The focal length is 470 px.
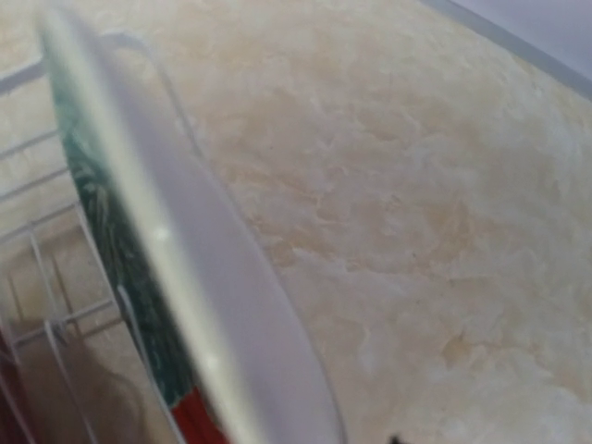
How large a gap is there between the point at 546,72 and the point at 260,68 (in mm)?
231

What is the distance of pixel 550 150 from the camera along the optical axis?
31.5 cm

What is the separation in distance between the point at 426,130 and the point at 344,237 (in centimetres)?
9.9

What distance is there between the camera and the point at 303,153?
0.980 feet

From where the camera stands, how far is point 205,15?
33.6cm

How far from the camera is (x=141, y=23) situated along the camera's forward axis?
33.0cm

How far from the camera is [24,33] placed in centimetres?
32.2

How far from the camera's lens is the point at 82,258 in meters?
0.26

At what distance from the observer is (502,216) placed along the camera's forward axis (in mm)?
292

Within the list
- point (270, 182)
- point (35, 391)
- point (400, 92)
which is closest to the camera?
point (35, 391)

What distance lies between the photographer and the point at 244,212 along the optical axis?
281 mm

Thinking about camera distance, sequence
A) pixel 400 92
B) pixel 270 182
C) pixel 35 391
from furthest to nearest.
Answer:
1. pixel 400 92
2. pixel 270 182
3. pixel 35 391

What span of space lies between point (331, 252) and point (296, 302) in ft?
0.12

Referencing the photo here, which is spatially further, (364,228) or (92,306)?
(364,228)

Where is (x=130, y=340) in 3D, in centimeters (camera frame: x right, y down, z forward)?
(-8.9, 6.6, 25.0)

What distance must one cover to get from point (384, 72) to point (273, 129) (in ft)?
0.31

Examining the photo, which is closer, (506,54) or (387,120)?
(387,120)

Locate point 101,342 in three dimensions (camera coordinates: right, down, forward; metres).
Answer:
(-0.106, 0.067, 0.248)

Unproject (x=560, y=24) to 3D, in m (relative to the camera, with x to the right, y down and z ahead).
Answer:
(0.222, -0.163, 0.341)

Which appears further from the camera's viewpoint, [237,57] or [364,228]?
[237,57]

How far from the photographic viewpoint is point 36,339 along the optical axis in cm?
24.5

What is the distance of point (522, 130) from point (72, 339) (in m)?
0.33

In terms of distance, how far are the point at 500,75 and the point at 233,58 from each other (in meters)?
0.20
